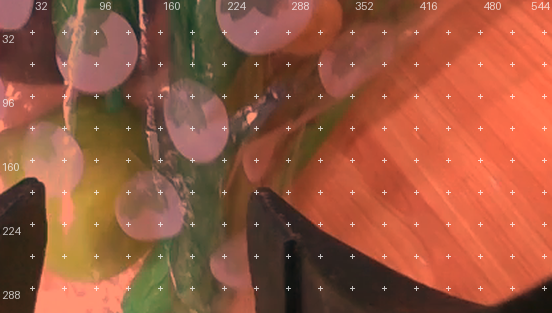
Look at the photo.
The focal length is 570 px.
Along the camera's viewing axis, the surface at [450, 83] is 0.236 metres out.
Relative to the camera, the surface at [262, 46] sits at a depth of 0.160 metres.
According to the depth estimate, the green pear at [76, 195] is 0.185 metres from the camera.
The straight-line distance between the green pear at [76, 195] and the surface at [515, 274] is 0.170 metres.
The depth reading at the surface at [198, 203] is 0.186 metres.
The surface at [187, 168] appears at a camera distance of 0.179 metres.
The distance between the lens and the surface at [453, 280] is 0.244 metres.
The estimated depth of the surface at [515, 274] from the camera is 0.240 metres.
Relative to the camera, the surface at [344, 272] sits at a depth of 0.090 metres.
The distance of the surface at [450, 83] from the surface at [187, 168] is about 0.115 metres.
